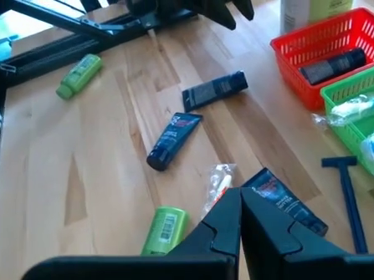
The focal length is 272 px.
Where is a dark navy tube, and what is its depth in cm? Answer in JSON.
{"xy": [286, 202], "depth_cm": 28.6}
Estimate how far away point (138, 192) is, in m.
0.34
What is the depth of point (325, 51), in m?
0.42
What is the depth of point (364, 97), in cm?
29.4
